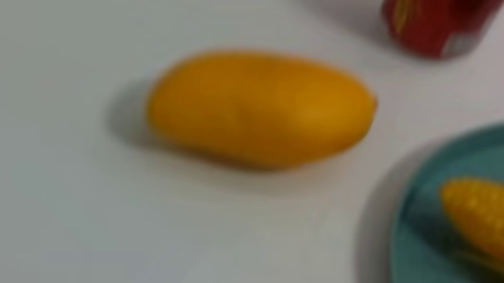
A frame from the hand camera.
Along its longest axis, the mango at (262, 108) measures 5 inches.
